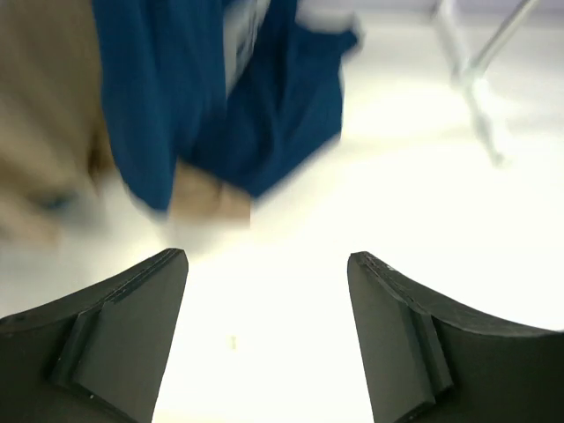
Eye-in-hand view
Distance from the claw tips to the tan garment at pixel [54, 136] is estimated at 0.340m.
